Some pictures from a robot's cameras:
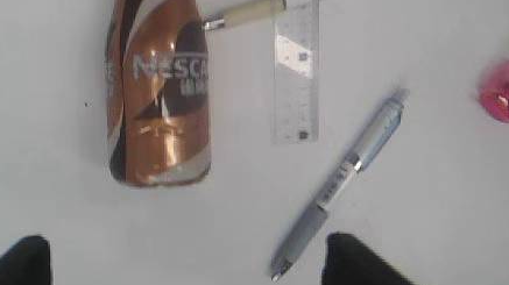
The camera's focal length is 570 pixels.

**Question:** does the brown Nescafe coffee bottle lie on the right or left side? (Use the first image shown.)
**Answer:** left

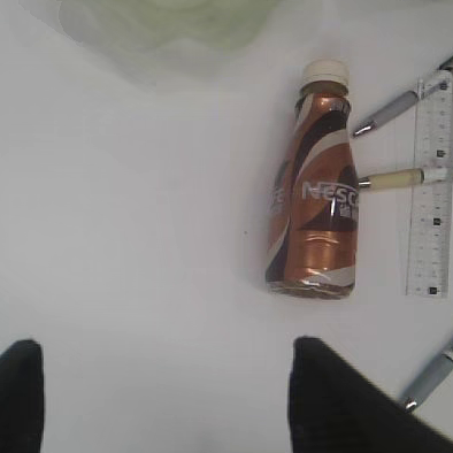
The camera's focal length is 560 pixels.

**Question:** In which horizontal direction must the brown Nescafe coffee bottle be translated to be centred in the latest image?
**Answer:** left

